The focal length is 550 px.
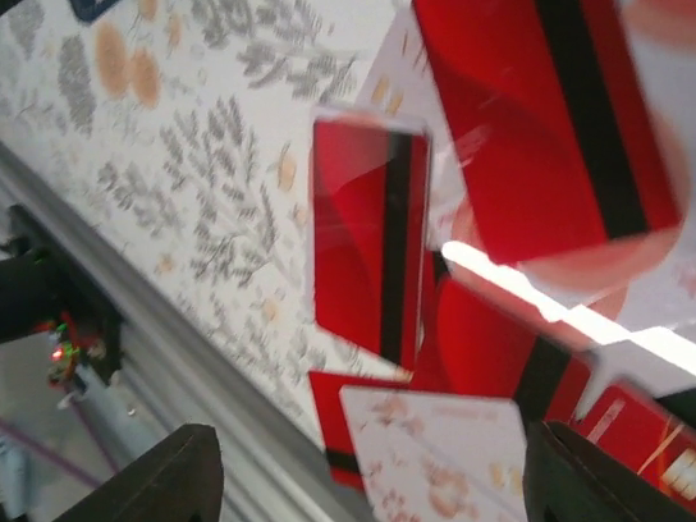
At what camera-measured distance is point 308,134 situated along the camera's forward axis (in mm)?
209

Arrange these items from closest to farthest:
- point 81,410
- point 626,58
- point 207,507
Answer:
point 207,507, point 626,58, point 81,410

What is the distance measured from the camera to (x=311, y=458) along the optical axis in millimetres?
270

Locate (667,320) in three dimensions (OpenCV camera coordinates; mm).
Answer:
(78, 15, 131)

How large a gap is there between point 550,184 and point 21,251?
0.47m

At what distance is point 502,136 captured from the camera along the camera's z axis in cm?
15.1

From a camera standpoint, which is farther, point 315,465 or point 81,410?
point 81,410

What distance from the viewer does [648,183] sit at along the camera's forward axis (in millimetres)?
127

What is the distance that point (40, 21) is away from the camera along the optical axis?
0.38m

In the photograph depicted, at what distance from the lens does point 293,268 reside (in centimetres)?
23.6

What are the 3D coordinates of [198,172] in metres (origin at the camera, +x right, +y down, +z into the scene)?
(-0.073, -0.044, 0.273)

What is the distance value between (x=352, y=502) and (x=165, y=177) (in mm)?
191

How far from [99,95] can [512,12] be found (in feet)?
0.91

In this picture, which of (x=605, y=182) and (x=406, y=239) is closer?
(x=605, y=182)

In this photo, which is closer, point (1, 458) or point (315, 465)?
point (315, 465)

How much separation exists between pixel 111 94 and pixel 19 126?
19.1 centimetres

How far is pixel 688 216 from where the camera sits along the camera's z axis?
122 mm

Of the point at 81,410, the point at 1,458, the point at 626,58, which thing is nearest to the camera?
the point at 626,58

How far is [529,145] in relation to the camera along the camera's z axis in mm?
146

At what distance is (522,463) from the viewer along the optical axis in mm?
170

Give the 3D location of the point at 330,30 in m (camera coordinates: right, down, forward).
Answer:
(-0.006, -0.080, 0.189)

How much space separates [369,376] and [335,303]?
31 millimetres

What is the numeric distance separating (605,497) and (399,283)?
5.09 inches
